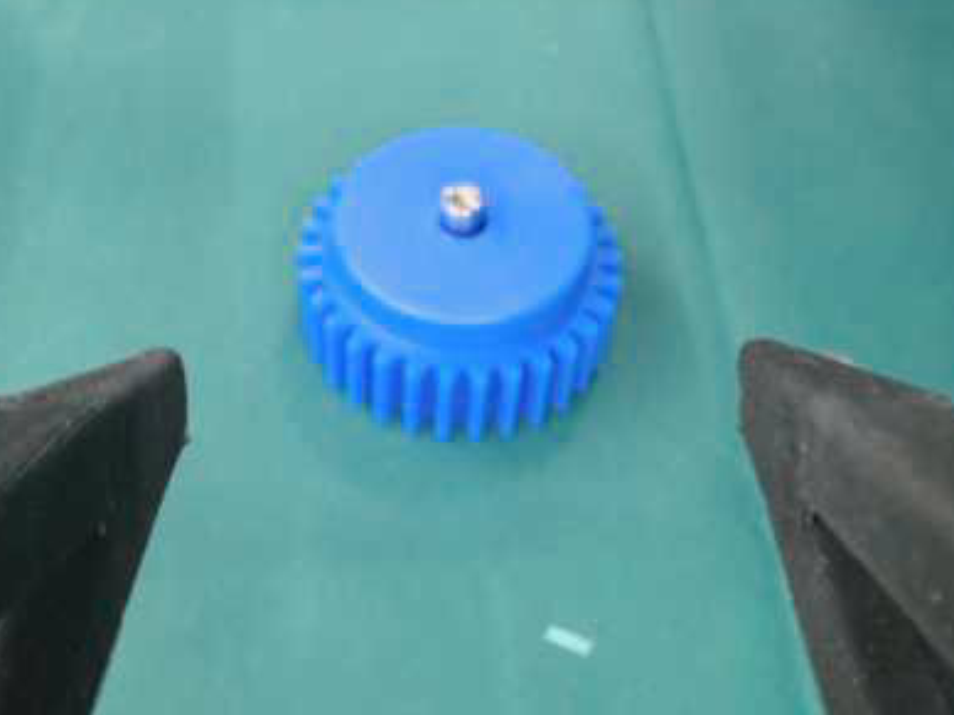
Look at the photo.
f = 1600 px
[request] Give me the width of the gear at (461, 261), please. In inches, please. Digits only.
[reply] 3.5
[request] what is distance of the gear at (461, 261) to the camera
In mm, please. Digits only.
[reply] 425
